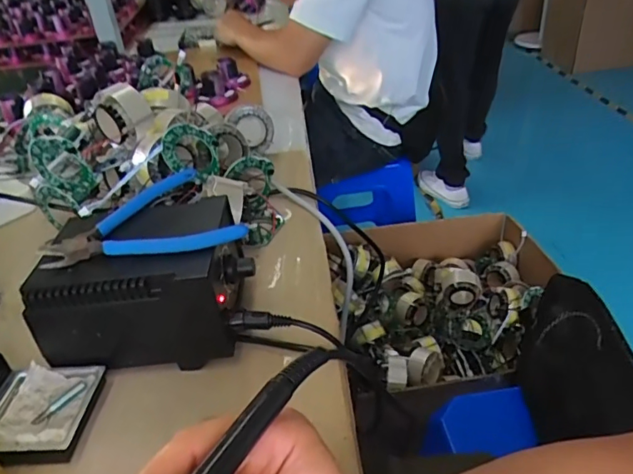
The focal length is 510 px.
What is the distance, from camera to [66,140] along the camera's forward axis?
18.65 inches

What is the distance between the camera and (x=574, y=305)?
0.68 meters

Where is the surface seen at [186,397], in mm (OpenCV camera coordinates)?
(-95, 117, 373)

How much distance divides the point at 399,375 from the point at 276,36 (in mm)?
702

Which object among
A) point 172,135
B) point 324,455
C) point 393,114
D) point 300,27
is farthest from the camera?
point 393,114

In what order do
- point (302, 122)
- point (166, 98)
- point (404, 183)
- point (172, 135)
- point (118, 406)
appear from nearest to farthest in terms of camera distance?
point (118, 406)
point (172, 135)
point (166, 98)
point (302, 122)
point (404, 183)

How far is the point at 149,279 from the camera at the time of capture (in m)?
0.35

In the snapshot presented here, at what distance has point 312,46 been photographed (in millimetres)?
1005

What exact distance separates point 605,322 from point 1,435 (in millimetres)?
671

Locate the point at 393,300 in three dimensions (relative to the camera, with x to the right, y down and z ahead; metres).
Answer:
(0.148, 0.122, 0.984)

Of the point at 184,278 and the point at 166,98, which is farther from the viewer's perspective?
the point at 166,98

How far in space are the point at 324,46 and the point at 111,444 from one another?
839 mm

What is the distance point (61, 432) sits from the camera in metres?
0.33

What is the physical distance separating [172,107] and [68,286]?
13.13 inches

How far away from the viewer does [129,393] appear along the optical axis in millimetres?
377

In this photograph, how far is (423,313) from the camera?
3.252 ft

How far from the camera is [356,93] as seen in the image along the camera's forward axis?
3.613 ft

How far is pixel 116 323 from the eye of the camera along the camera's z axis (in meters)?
0.36

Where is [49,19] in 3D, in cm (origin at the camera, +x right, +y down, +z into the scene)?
(-64.6, -52.7, 123.5)

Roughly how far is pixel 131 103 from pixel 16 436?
0.33 metres

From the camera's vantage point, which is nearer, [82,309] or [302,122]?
[82,309]

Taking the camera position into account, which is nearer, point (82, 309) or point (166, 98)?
point (82, 309)

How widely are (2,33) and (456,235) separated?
1.20m
